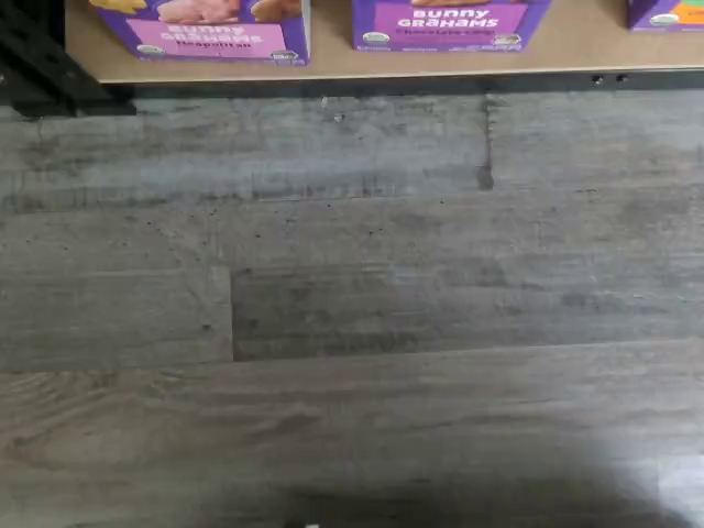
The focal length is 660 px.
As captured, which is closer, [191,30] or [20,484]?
[191,30]

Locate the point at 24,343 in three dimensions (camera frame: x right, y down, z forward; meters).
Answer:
(-0.299, 0.060, 0.593)

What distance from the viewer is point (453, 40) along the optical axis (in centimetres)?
51.5

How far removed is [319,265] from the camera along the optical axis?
59.7cm

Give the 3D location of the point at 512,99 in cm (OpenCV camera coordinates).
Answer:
(13.8, -16.2, 61.1)

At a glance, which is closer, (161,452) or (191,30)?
(191,30)

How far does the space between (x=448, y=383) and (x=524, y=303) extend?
0.324 feet

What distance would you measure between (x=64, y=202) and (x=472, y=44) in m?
0.383

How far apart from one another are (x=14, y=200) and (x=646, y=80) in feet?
1.883

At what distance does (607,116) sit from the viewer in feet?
1.999

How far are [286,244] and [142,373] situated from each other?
0.171m

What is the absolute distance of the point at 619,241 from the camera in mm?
599

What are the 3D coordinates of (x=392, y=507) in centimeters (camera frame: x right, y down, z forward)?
(2.7, 20.1, 57.9)

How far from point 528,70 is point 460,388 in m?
0.275

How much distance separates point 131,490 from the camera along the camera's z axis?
0.582m

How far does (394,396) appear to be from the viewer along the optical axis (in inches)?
23.09

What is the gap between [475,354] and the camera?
23.20 inches

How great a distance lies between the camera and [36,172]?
606 millimetres

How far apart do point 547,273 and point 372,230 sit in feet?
0.530

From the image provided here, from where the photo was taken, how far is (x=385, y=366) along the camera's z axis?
589 millimetres

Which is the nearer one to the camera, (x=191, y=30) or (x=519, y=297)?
(x=191, y=30)
